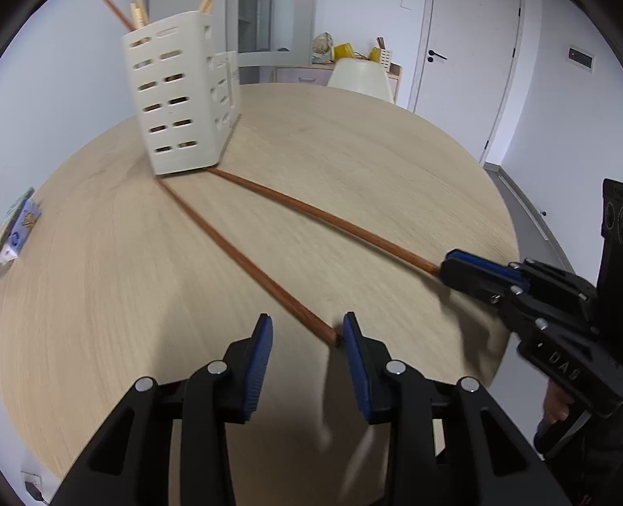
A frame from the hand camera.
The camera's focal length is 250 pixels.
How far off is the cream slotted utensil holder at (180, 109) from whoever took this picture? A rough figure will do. Around 0.18 m.
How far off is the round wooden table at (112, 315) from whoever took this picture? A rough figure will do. Around 0.12 m.
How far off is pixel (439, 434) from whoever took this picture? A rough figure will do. Around 0.09 m.
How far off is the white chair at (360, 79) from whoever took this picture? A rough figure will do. Around 1.06 m.
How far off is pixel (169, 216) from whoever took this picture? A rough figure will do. Around 0.18 m.
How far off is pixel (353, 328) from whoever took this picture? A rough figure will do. Around 0.10 m.
